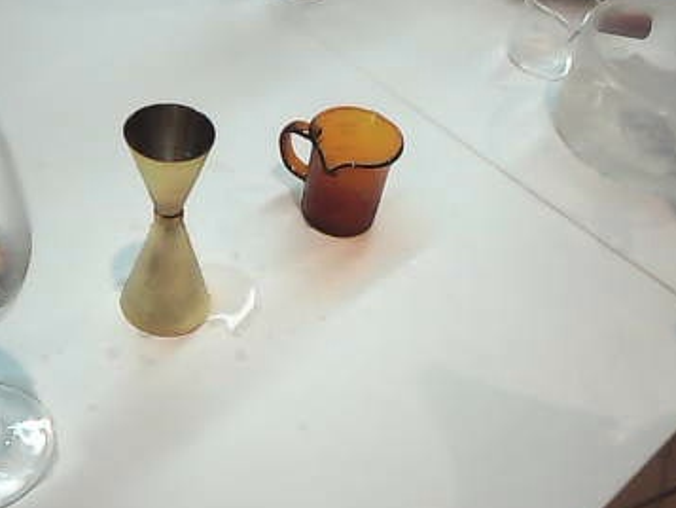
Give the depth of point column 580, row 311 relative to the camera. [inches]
approx. 21.5 inches
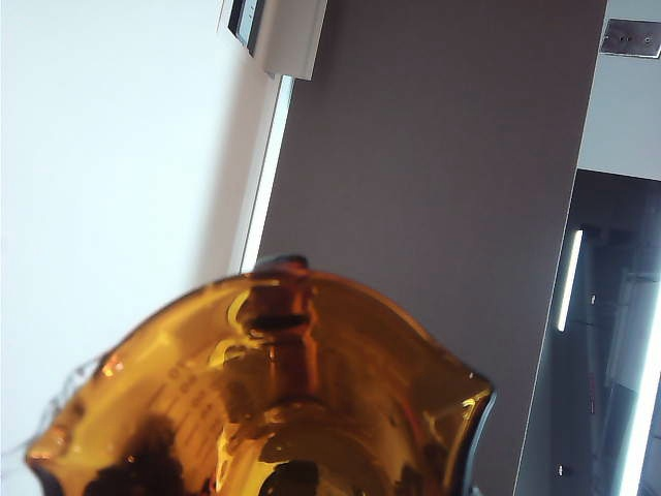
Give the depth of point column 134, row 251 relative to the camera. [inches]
approx. 14.6 inches
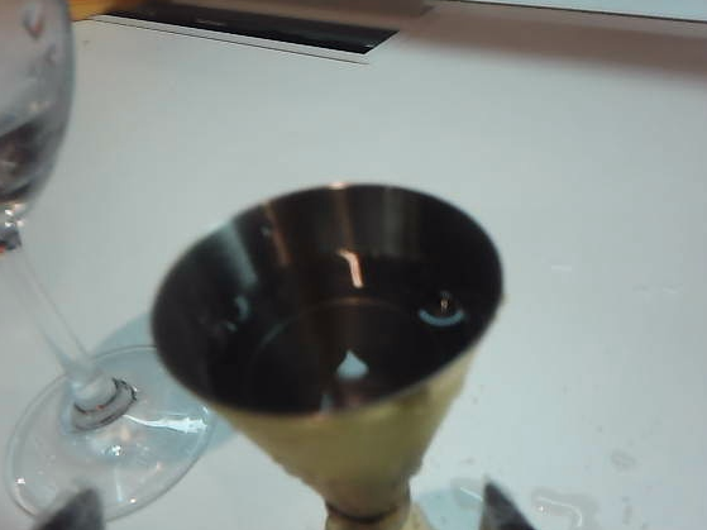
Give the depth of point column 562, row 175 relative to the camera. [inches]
approx. 11.9 inches
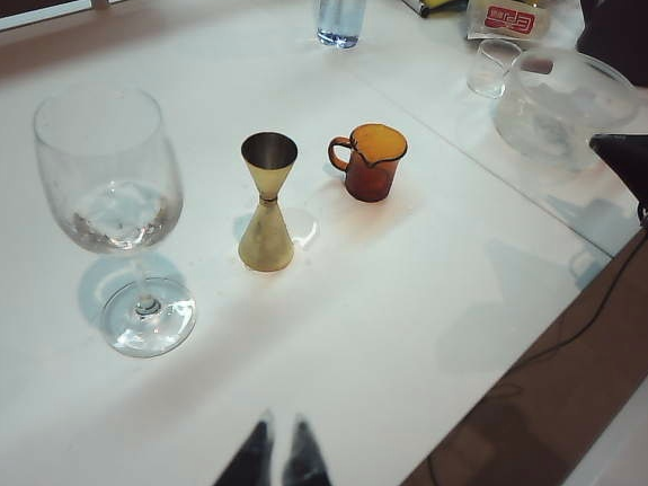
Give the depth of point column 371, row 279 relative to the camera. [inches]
approx. 18.8 inches
